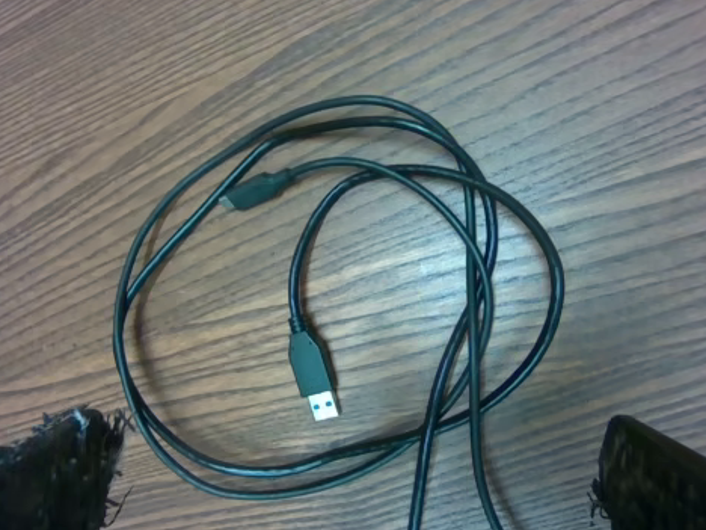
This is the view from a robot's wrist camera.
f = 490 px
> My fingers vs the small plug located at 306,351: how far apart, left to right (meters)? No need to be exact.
Just about 0.03 metres left.
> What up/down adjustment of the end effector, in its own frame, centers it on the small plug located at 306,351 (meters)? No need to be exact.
Move the gripper 0.06 metres down.
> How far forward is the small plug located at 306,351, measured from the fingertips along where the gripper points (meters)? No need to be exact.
0.11 metres in the pointing direction.
